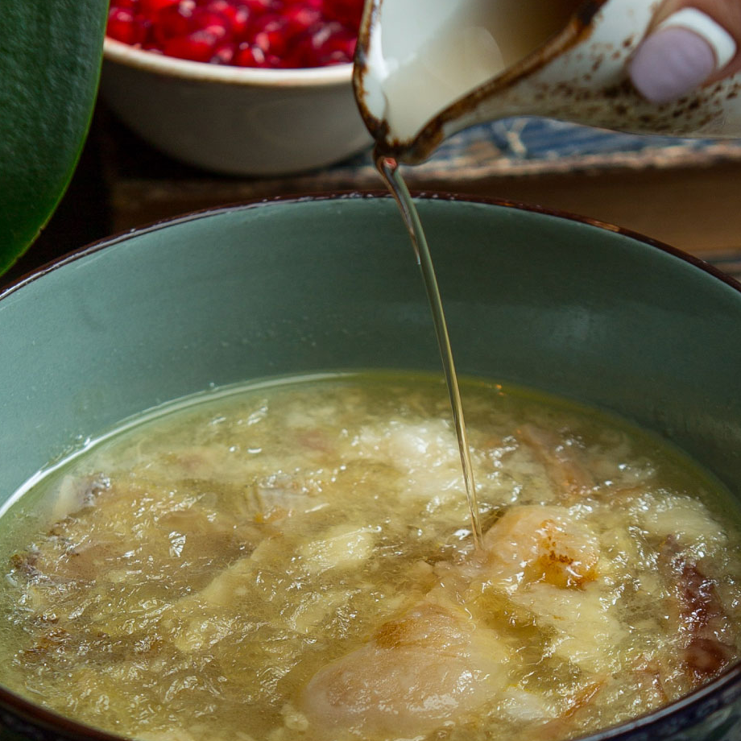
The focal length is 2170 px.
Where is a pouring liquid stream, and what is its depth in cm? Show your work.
Pixel: (440, 324)
Edge pixels: (391, 157), (481, 544)
Size in pixels = √((481 − 391)² + (544 − 157)²) = 397 px
Real size ≈ 7.3 cm
Depth = focal length × real size ÷ size in pixels = 2170 × 7.3 ÷ 397 = 39.9 cm
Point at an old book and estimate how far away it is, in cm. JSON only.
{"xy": [733, 185], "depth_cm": 53.8}
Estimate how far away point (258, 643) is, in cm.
38.3
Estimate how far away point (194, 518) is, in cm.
41.5
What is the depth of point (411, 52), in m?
0.385
